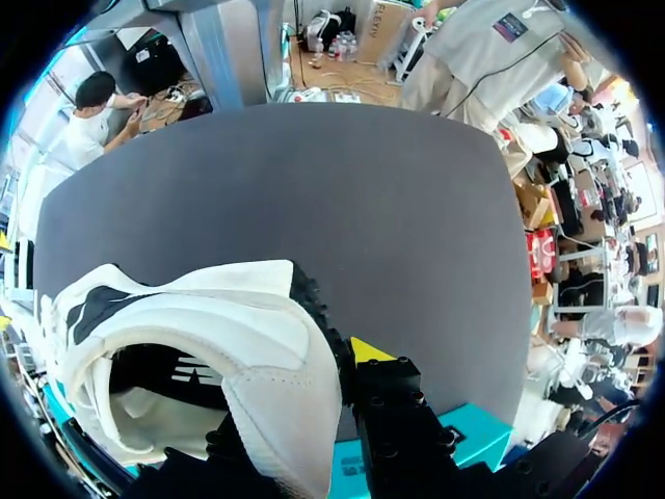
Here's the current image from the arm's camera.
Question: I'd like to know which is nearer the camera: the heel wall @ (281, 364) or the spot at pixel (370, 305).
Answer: The heel wall @ (281, 364).

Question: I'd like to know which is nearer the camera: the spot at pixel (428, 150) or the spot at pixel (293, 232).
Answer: The spot at pixel (293, 232).

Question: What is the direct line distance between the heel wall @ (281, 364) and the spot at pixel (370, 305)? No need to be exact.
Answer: 11 inches.

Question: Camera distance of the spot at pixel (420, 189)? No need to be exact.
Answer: 14 inches.

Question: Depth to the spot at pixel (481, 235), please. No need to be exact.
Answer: 14 inches.

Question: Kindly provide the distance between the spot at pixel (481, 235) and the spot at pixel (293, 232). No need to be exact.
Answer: 14 inches.

